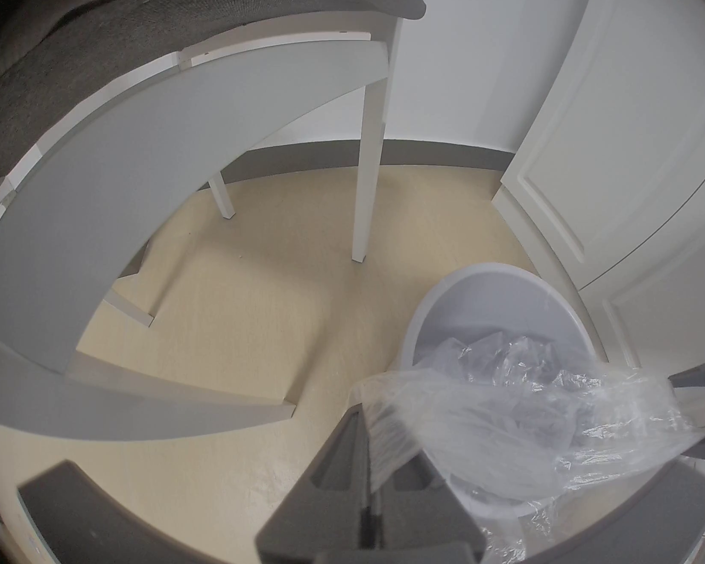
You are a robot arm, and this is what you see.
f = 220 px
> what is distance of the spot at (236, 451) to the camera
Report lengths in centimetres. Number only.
28.4
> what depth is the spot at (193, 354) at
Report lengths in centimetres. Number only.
36.3
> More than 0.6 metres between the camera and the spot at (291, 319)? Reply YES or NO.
NO
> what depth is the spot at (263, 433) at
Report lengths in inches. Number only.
12.0
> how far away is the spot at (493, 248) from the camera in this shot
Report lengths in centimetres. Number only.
53.5
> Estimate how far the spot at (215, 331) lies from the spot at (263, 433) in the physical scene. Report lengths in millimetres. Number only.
212
